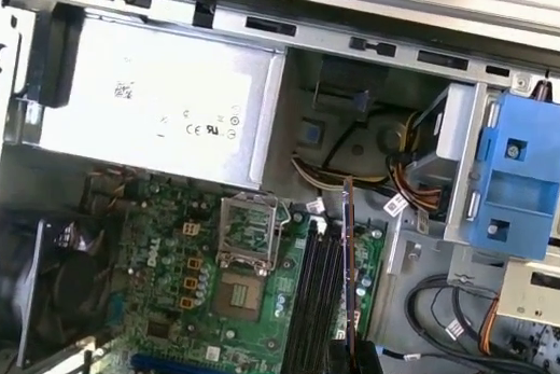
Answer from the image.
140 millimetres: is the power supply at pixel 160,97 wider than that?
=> No.
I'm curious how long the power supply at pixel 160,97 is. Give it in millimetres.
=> 115 millimetres.
